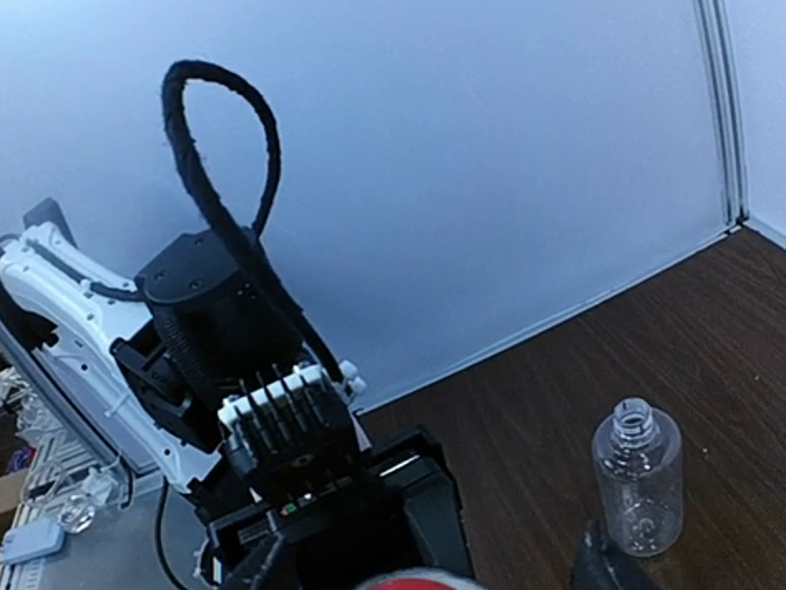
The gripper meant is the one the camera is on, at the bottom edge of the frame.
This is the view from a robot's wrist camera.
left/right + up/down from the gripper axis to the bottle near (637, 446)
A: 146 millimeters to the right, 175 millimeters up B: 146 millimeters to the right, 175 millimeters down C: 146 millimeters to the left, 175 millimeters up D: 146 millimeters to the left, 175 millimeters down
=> B: 146 millimeters to the right, 175 millimeters down
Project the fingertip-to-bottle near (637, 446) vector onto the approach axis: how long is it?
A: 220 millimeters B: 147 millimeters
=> A: 220 millimeters
